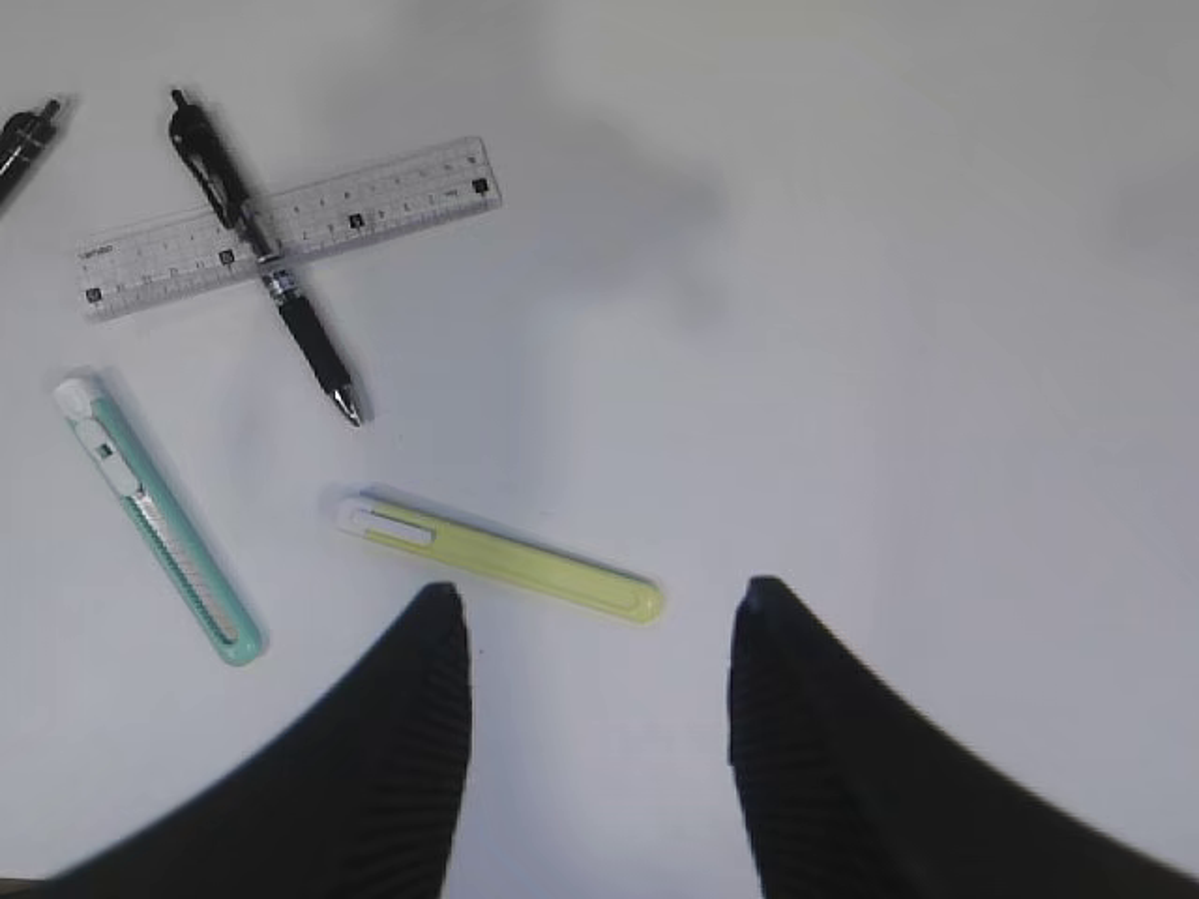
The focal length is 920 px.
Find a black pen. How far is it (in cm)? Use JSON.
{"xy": [193, 135], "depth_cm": 35.4}
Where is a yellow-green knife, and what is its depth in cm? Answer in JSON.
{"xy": [469, 547], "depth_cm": 35.2}
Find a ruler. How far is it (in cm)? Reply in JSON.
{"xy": [139, 266], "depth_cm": 34.8}
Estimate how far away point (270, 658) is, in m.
0.36
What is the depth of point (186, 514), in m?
0.36
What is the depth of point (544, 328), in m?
0.36
